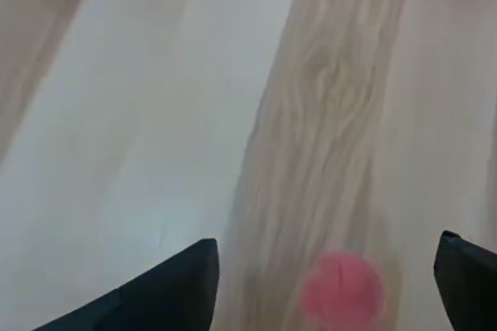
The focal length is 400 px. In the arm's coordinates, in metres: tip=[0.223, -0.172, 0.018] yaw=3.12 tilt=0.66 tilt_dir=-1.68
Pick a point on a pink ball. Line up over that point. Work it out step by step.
Pink ball: at (341, 298)
Going straight down, the gripper lands at: (310, 267)
Offset right in the image ≈ 0.011 m
Offset up in the image ≈ -0.010 m
Image right, in the arm's axes = (cos(yaw), sin(yaw)) = (cos(3.12), sin(3.12)) = (-1.000, 0.022)
Image up, in the arm's axes = (-sin(yaw), cos(yaw)) = (-0.022, -1.000)
Move = offset right * image right + offset up * image up = 0.011 * (-1.000, 0.022) + (-0.010) * (-0.022, -1.000) = (-0.011, 0.010) m
Goal = tip + move = (0.223, -0.172) + (-0.011, 0.010) = (0.212, -0.162) m
Length of the move = sqrt((-0.011)^2 + 0.010^2) = 0.015 m
Already lined up (within 0.02 m)? 0.015 < 0.02, so yes
